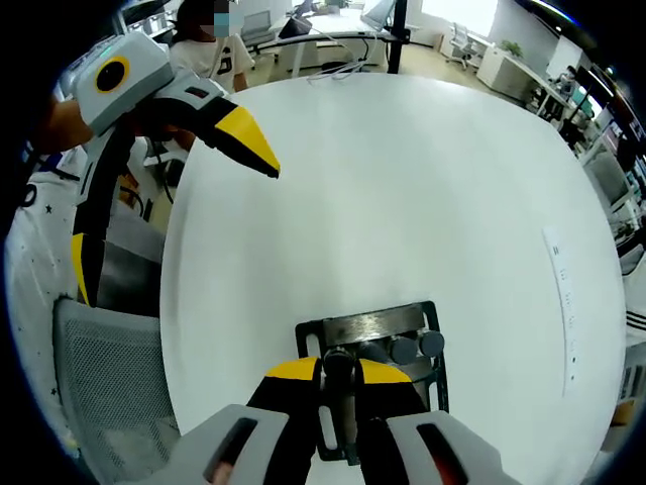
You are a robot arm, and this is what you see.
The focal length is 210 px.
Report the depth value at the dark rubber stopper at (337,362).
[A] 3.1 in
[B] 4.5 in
B

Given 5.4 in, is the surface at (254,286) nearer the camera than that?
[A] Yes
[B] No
B

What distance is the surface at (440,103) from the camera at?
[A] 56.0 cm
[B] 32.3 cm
B

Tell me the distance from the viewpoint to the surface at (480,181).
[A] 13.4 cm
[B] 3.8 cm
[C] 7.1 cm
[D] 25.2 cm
D

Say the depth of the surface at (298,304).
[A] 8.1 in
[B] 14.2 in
A

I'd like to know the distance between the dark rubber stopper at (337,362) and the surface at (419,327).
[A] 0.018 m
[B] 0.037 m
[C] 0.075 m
C

